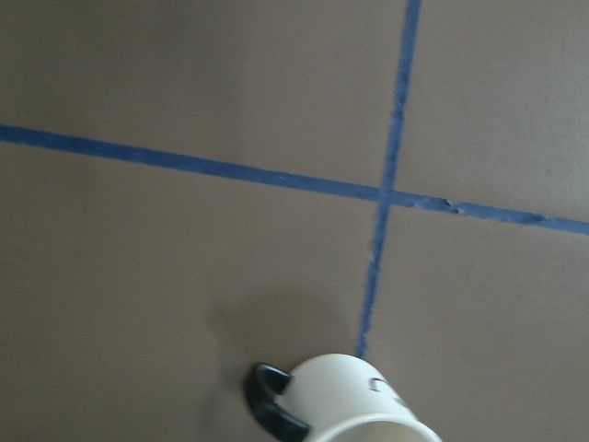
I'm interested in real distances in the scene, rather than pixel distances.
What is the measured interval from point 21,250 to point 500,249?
1.136 ft

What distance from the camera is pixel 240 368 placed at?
313mm

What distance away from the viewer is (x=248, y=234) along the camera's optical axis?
0.304 metres

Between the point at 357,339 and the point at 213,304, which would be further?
the point at 357,339

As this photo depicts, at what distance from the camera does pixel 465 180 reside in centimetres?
32.8

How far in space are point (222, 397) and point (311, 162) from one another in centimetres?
18.3

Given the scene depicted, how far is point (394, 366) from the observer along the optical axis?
0.334 meters

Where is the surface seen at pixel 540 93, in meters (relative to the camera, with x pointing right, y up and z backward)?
(0.190, 0.101, -0.331)

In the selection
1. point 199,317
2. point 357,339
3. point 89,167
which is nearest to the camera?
point 89,167

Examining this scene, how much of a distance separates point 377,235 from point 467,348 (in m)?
0.121

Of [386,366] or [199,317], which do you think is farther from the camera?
[386,366]

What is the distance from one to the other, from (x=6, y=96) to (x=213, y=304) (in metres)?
0.188

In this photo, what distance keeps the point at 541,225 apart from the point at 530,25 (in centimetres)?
15.4

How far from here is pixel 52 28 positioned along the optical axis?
0.268 meters

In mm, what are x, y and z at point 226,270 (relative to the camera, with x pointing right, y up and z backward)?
(-48, -33, -303)

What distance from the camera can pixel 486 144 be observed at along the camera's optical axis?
32.8 centimetres

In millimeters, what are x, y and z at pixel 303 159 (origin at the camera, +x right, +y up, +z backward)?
(6, 45, -305)

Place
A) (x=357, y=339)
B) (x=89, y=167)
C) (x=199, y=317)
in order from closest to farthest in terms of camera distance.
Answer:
1. (x=89, y=167)
2. (x=199, y=317)
3. (x=357, y=339)

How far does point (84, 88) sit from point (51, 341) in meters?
0.169

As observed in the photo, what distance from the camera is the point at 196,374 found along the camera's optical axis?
1.008 feet

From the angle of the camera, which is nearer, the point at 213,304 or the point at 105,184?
the point at 105,184

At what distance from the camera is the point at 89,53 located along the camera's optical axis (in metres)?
0.274

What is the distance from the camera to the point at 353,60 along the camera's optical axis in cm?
30.3
